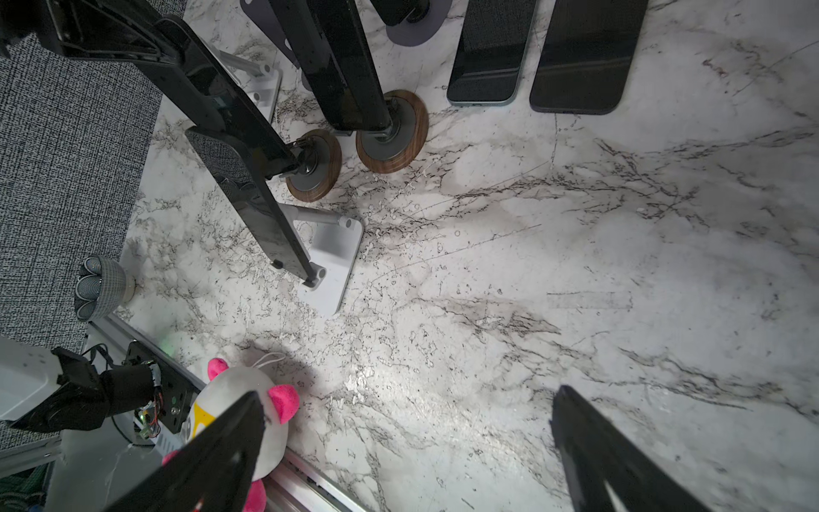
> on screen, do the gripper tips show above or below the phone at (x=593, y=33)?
below
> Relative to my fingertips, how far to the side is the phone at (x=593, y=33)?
17 centimeters right
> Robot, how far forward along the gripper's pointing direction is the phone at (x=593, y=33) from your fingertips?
approximately 24 centimeters
